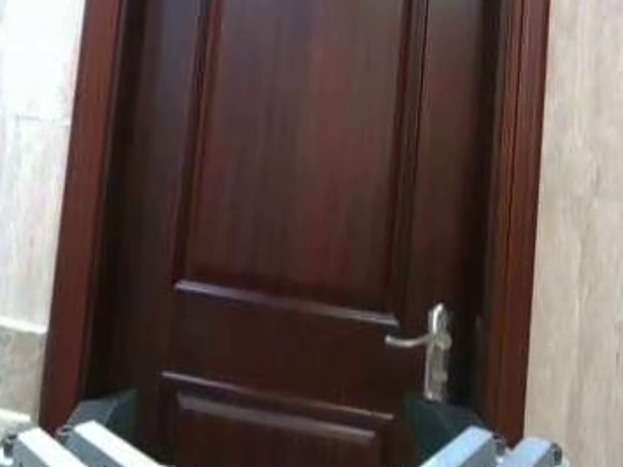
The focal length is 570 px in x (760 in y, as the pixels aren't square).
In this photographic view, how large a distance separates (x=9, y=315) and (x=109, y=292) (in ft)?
0.59

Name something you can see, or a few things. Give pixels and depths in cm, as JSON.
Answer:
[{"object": "door handle", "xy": [429, 341], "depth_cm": 105.0}]

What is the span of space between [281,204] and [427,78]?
326 mm

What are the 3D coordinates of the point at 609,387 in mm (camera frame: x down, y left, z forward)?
(183, -467, 980)

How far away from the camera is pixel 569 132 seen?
39.99 inches

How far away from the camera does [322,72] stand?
1102mm

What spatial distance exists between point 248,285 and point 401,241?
0.943 feet

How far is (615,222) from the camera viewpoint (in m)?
1.00

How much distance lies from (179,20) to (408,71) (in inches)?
17.48

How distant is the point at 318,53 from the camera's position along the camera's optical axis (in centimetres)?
110.4

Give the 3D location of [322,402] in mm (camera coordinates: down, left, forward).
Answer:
(231, -14, 1059)

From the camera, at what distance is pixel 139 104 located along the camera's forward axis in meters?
1.08

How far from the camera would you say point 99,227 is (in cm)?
97.7

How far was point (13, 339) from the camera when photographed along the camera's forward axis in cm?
95.9

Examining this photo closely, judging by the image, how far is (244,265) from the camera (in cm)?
107.3
